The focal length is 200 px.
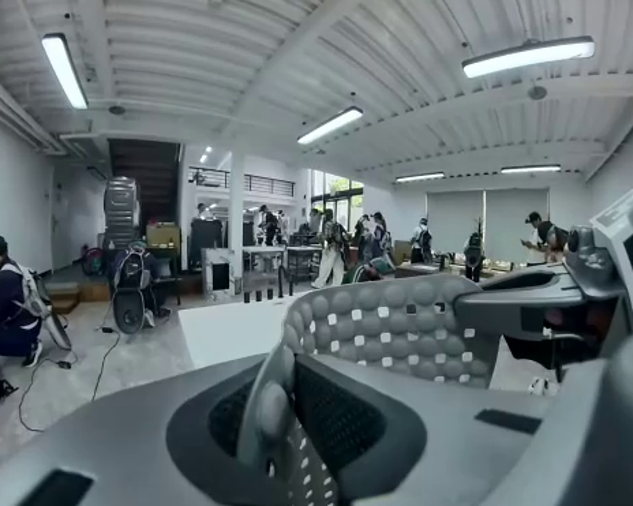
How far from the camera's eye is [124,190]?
2.442 m

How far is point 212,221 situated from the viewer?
3.482 m

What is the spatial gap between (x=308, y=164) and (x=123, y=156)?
12.566 feet

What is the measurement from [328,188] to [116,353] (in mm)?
5442

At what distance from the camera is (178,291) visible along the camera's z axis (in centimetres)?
271.5

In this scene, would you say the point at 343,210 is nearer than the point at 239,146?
No

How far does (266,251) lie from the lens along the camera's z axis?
146.68 inches

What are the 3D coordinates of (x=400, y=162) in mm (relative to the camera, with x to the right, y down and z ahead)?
(2036, -2135, 4641)

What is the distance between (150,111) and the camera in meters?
2.089

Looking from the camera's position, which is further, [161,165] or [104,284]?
[161,165]

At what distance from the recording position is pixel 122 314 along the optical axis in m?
1.408

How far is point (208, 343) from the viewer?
0.851 metres

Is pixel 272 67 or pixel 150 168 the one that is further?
pixel 150 168

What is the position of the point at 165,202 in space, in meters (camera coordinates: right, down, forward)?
(-2.994, -1.041, 3.433)

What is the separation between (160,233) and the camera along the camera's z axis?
2760mm

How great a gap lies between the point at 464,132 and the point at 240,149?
156.30 inches

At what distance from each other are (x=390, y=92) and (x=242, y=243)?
3.308m
